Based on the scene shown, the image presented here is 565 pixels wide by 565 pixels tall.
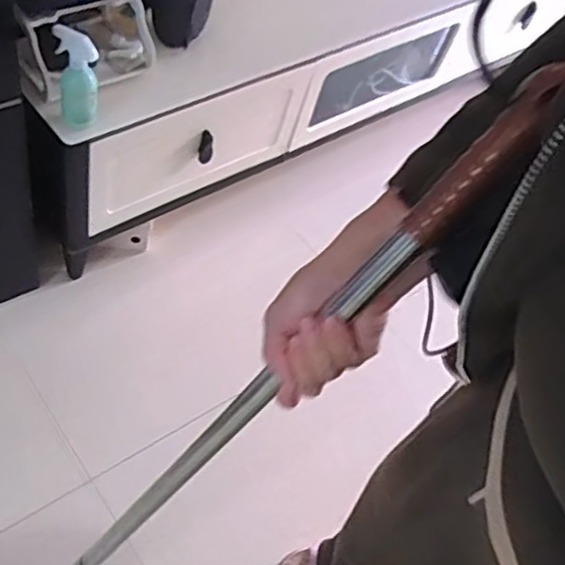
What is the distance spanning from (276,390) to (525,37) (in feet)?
6.502

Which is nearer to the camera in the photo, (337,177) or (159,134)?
(159,134)

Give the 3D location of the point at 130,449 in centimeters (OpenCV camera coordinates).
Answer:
(-36.9, 40.2, 149.3)

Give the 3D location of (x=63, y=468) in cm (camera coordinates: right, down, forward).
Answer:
(-51.2, 43.4, 141.6)

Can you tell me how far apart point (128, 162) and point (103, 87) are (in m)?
0.152

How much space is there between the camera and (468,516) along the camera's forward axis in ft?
1.353

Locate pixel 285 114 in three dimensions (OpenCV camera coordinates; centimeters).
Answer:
(-0.9, -40.4, 161.5)

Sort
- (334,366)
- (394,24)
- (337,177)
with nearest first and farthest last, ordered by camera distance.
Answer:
(334,366) < (394,24) < (337,177)

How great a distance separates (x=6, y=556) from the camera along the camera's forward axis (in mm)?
1069

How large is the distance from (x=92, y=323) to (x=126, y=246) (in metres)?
0.208

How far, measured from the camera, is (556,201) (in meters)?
0.230

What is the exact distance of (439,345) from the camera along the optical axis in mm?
658

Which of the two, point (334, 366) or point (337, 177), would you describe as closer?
point (334, 366)

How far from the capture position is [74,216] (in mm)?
1342

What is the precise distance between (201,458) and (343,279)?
217 mm

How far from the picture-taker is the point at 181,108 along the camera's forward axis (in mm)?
1325

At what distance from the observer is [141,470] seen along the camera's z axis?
1.218 meters

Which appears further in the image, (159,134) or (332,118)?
(332,118)

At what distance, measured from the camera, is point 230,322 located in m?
1.684

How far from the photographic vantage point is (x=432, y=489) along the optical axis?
45.7 cm

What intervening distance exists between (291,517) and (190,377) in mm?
508

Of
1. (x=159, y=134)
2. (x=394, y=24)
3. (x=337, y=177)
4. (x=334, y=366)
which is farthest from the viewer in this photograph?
(x=337, y=177)

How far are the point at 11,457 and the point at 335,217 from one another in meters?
1.108
